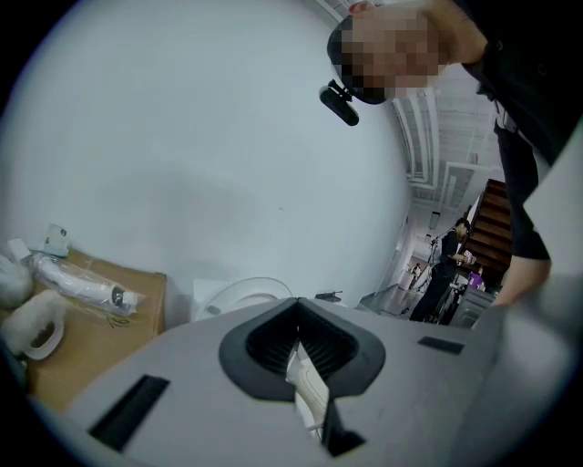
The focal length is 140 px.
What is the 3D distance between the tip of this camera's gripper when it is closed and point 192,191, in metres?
0.479

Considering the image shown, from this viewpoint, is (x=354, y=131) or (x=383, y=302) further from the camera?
(x=383, y=302)

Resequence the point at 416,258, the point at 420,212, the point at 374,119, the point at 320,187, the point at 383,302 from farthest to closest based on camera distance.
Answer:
1. the point at 416,258
2. the point at 420,212
3. the point at 383,302
4. the point at 374,119
5. the point at 320,187

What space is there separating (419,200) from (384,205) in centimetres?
229.2

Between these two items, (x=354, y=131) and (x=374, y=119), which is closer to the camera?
(x=354, y=131)

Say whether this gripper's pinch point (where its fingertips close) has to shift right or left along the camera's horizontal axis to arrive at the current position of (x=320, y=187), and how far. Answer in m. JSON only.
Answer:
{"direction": "right", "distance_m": 0.137}

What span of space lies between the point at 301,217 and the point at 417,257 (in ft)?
16.730

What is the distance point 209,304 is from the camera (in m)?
0.297

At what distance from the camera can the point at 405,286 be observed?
3211 mm

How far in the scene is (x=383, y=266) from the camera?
2010 mm

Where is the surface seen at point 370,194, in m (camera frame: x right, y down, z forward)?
(0.676, -0.321, 1.097)

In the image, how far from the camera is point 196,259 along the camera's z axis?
44.5 centimetres

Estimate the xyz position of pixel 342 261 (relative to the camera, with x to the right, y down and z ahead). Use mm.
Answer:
(409, 249, 1083)

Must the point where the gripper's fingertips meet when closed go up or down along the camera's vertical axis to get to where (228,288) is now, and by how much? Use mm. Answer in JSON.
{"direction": "down", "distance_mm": 99}

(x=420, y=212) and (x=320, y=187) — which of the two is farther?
(x=420, y=212)

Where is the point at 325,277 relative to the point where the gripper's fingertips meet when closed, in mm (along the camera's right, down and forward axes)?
(235, 298, 880)

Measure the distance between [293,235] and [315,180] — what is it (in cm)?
31.2

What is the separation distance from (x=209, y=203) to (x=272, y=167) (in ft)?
0.945

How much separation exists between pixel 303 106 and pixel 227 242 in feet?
2.338

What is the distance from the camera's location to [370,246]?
1385 mm

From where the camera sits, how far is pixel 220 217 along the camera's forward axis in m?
0.468

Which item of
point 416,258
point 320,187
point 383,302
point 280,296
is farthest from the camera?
point 416,258

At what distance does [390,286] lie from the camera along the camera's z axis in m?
2.943

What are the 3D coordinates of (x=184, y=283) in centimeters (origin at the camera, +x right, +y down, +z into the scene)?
(-42.3, 20.2, 43.2)

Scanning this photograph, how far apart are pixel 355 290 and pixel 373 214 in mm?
909

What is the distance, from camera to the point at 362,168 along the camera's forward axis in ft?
3.045

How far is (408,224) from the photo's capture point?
2.727 m
